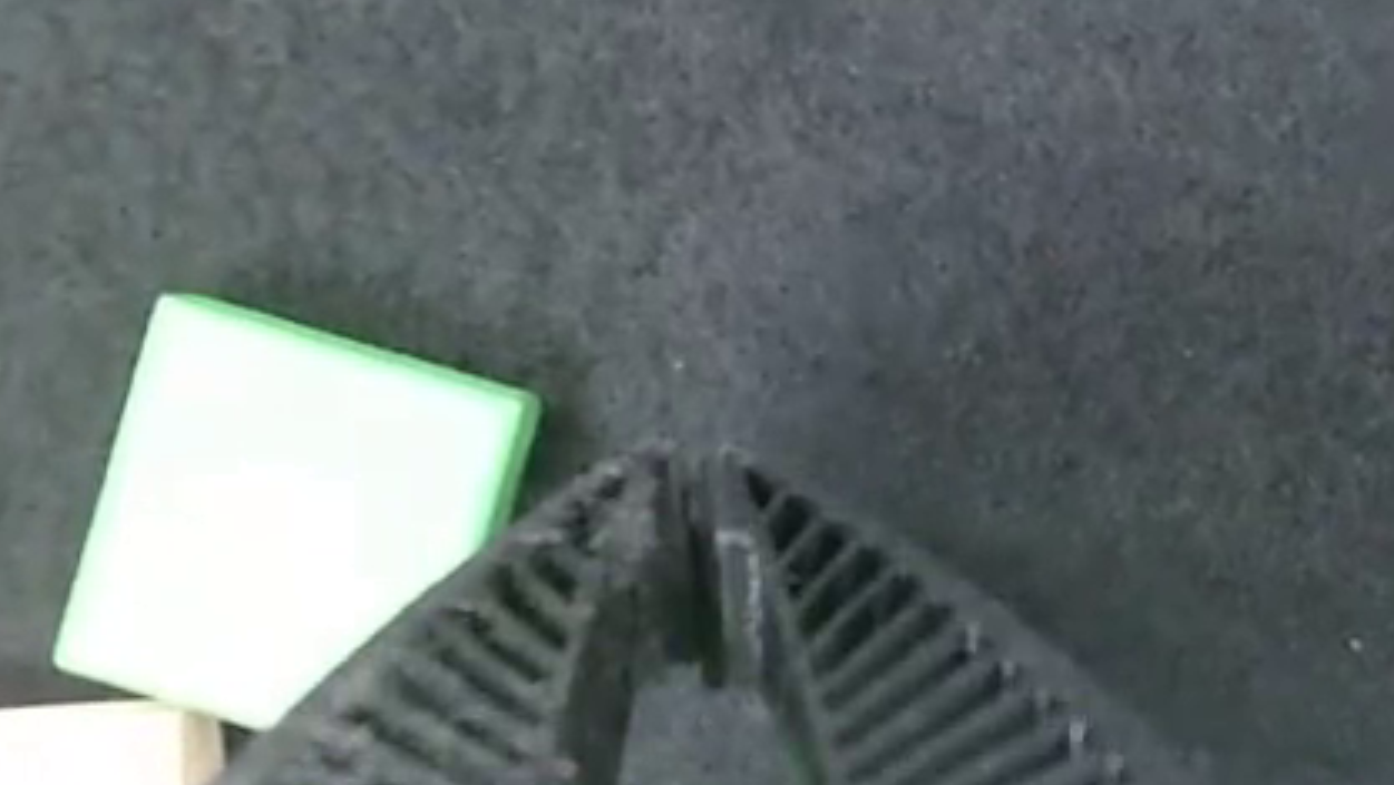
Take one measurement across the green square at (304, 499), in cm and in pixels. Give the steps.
Real size ≈ 3.5 cm
Edge pixels: (239, 722), (352, 341)
Apparent size = √((352 − 239)² + (722 − 341)²) = 397 px
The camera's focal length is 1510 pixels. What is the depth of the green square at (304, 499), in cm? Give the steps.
Distance from the camera = focal length × real size / apparent size = 1510 × 3.5 / 397 = 13.3 cm
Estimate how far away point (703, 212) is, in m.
0.143
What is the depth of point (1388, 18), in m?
0.139
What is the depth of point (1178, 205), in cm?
14.0
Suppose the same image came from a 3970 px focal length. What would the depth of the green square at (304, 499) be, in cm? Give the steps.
Distance from the camera = focal length × real size / apparent size = 3970 × 3.5 / 397 = 35.0 cm
